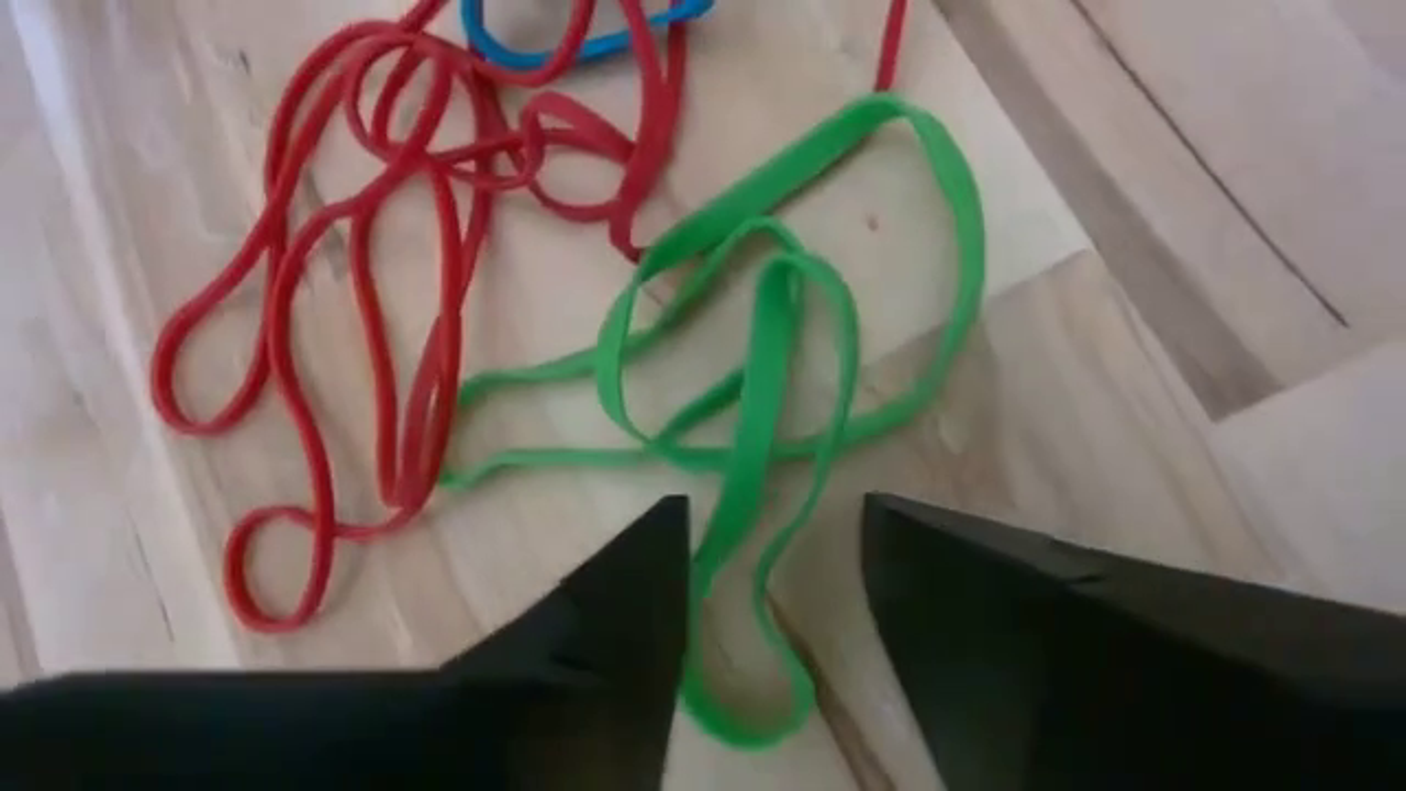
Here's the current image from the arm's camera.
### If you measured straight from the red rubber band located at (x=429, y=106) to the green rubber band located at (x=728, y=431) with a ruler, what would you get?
8.1 centimeters

